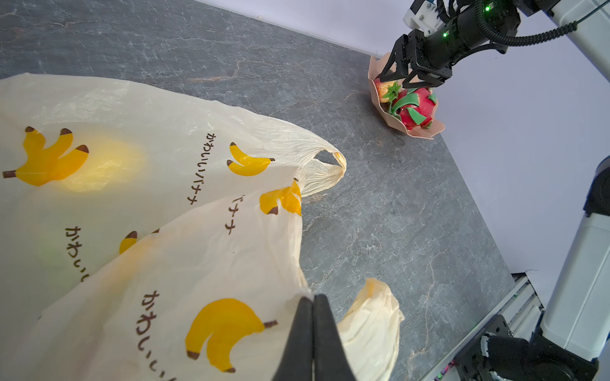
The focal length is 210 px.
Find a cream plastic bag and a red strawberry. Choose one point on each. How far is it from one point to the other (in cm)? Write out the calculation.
Cream plastic bag: at (117, 154), depth ≈ 21.2 cm
Red strawberry: at (414, 110), depth ≈ 49.1 cm
Offset in the image plane ≈ 45.2 cm
Depth offset = 49.1 - 21.2 = 27.9 cm
Distance = √(offset in the image plane² + depth offset²) = √(45.2² + 27.9²) = 53.1 cm
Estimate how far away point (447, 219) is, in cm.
52.8
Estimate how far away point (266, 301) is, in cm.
9.7
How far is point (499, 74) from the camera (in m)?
0.59
